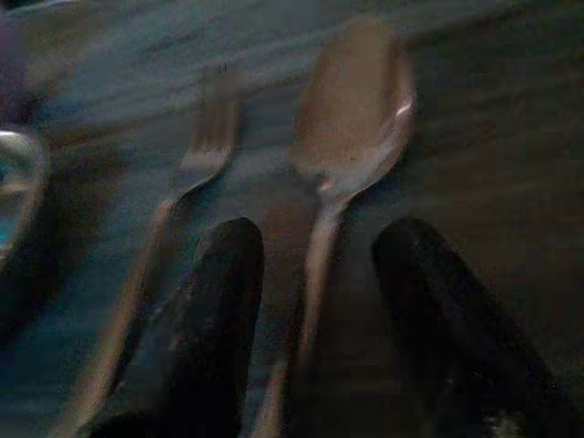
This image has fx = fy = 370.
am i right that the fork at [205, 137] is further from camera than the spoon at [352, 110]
Yes
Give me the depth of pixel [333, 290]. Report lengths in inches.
Approximately 3.9 inches
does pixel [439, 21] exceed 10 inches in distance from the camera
No
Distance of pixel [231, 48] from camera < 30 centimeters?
Yes
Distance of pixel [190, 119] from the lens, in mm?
Approximately 177 millimeters
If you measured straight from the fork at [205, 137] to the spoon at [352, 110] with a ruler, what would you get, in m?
Approximately 0.070 meters
